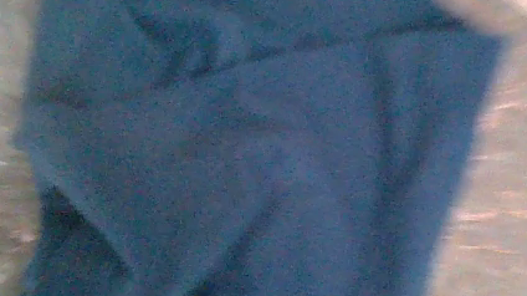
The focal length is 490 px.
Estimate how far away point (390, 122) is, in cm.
27.6
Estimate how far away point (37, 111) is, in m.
0.194
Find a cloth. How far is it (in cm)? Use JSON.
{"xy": [246, 138], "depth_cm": 23.6}
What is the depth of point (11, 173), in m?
0.192
